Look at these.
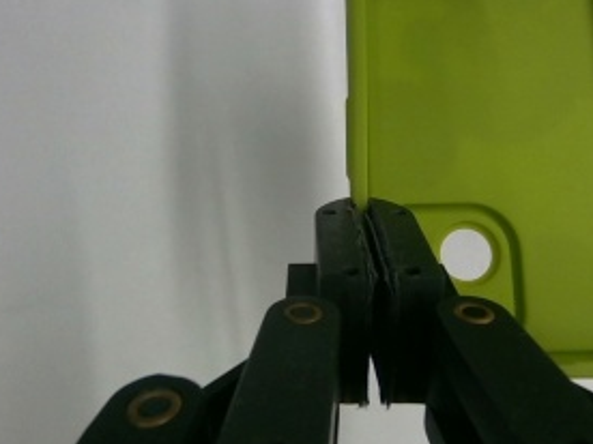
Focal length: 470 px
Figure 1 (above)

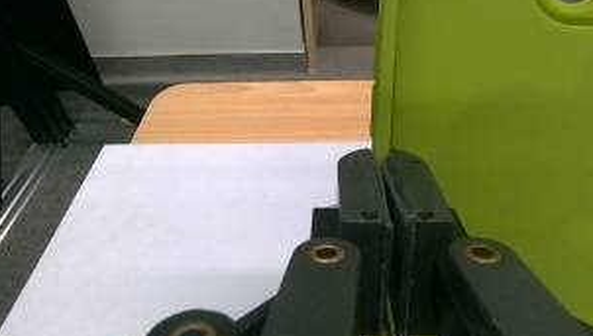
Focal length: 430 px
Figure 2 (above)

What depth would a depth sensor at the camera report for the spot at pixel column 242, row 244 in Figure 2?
about 22.5cm
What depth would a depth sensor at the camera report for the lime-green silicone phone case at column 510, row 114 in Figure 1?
about 10.0cm
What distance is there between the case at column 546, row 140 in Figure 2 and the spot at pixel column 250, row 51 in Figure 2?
about 134.2cm
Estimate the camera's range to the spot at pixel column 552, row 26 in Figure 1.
about 10.3cm
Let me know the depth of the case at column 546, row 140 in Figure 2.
about 11.0cm
